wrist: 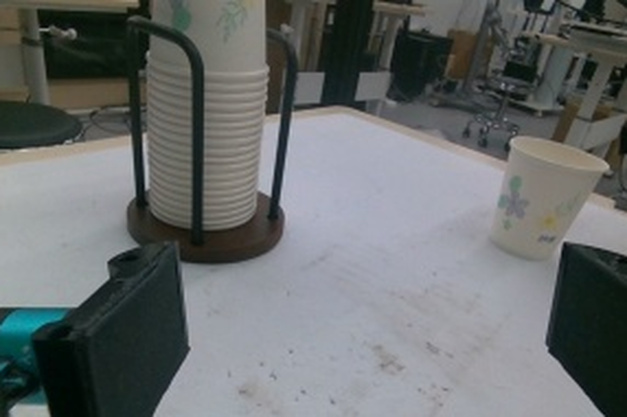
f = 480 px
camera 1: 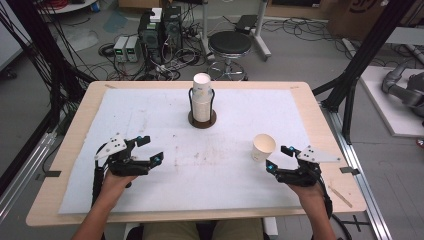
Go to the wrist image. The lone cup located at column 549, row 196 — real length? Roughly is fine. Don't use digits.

ten centimetres

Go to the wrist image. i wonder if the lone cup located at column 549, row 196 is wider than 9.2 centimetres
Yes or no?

no

